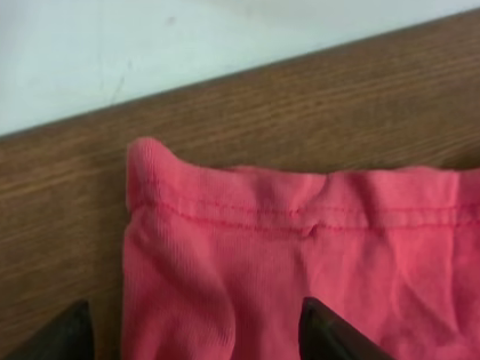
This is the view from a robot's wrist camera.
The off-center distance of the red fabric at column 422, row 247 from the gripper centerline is 0.074 m to the right.
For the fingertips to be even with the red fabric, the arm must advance 0.029 m.
